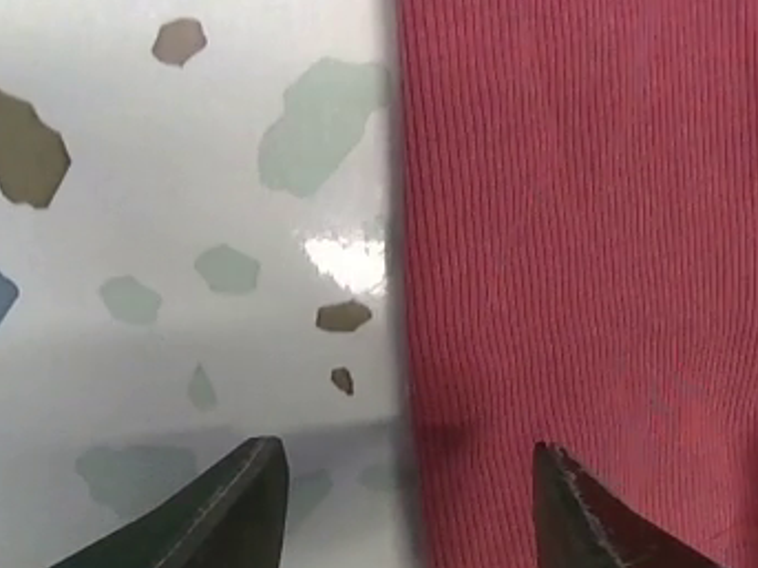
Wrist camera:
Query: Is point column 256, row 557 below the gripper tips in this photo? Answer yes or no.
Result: Yes
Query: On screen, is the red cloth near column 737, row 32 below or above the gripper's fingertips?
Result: Above
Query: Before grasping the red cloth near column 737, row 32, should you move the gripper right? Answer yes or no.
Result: Yes
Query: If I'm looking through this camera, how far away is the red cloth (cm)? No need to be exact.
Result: About 17cm
